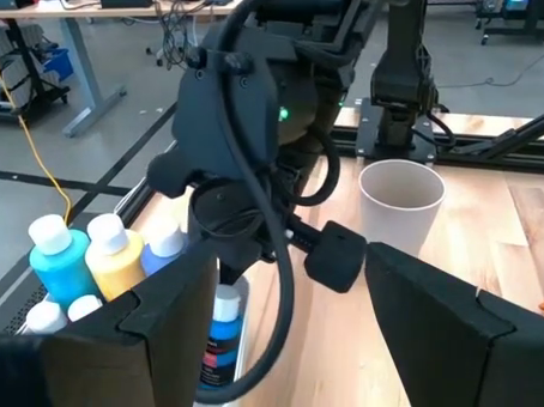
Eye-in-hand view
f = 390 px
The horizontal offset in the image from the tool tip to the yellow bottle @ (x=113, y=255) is 129 mm left.
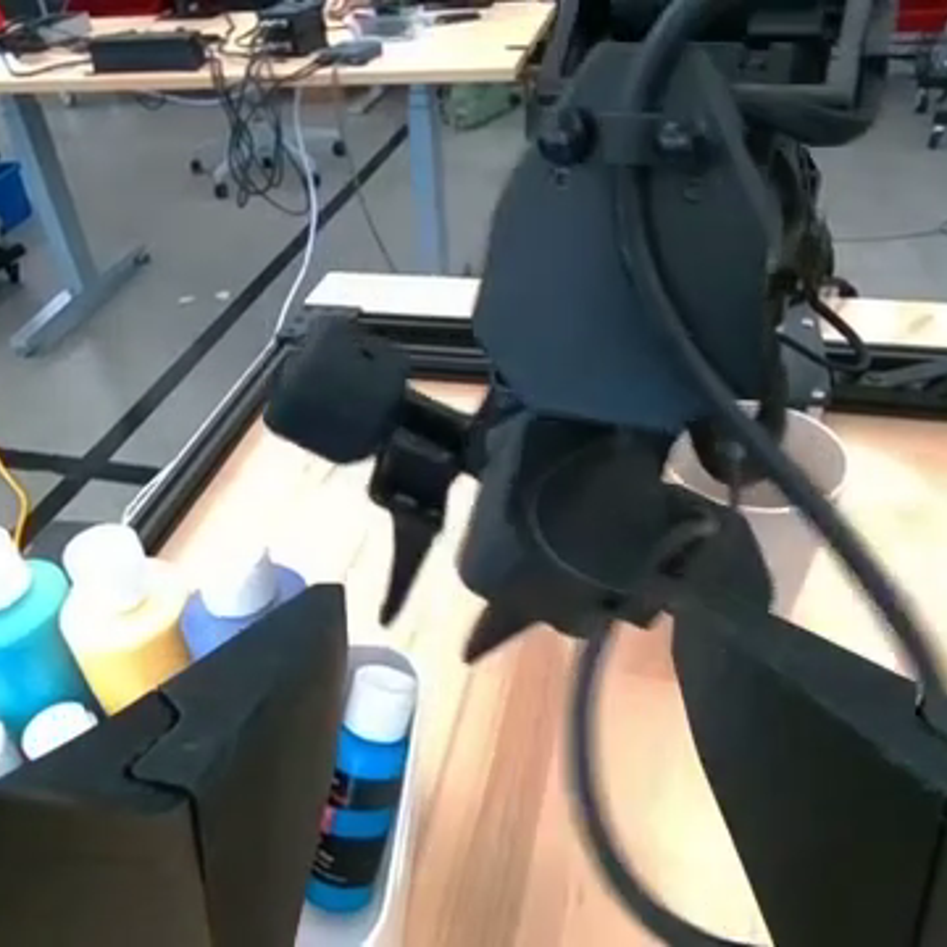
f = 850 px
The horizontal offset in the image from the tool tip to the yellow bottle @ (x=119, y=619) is 129 mm left.
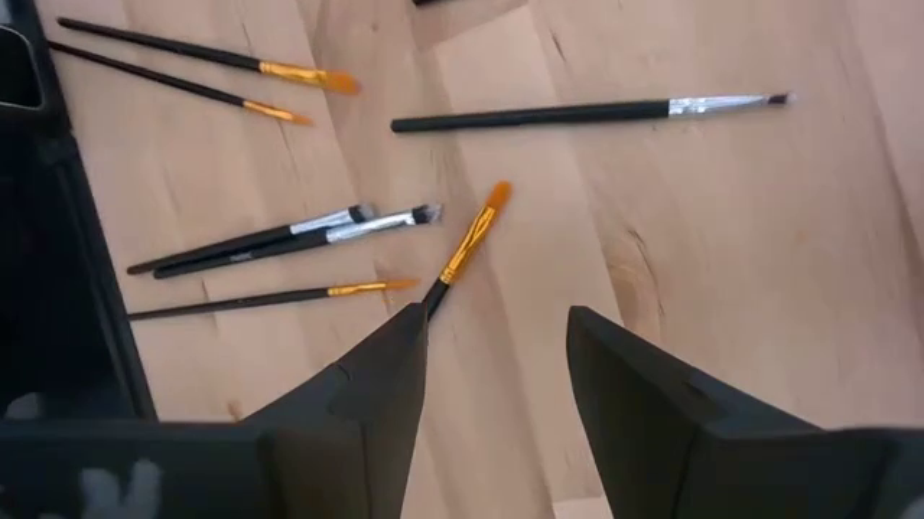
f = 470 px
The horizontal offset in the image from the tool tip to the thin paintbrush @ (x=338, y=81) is 62 mm left.
